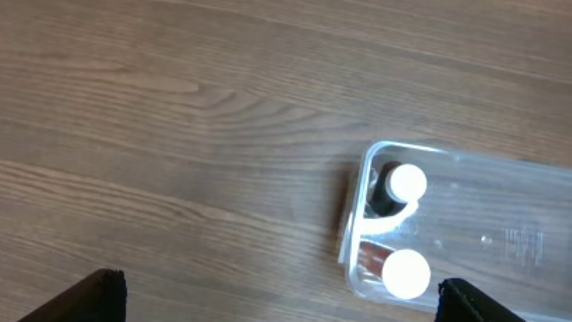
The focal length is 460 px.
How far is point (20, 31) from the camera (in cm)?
49.5
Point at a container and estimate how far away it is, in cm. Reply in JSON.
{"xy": [533, 259], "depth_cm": 47.8}
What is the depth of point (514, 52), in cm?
52.4
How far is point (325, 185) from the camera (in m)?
0.481
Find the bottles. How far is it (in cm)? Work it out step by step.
Pixel: (404, 276)
Opposite edges: (389, 292), (397, 251)
Size in pixels = sqrt((397 - 389)^2 + (292 - 251)^2) = 42 px
True size ≈ 3.0 cm
Distance = focal length * true size / size in pixels = 460 * 3.0 / 42 = 32.9 cm
